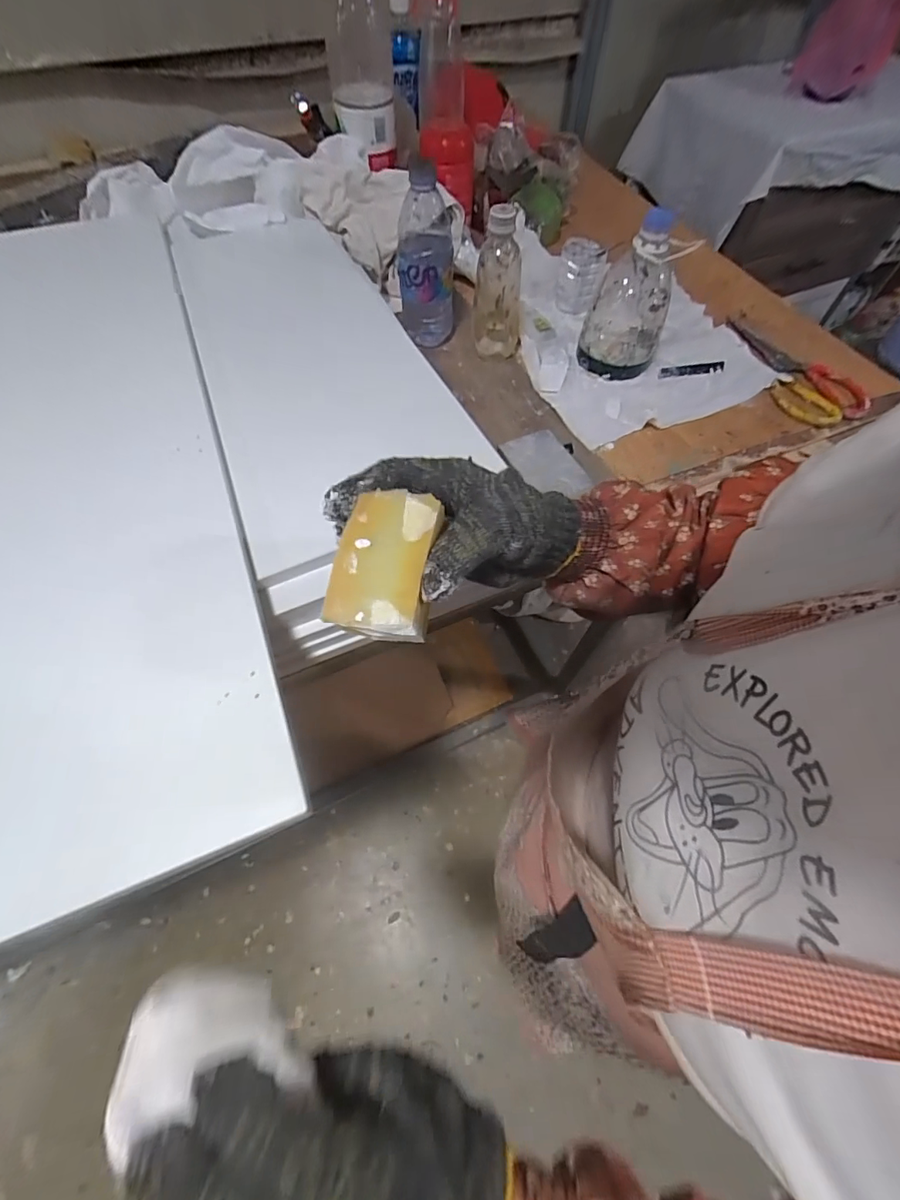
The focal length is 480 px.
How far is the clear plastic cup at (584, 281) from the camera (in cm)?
69.9
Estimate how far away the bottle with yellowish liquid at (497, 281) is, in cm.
60.6
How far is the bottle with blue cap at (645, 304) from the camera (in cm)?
59.9
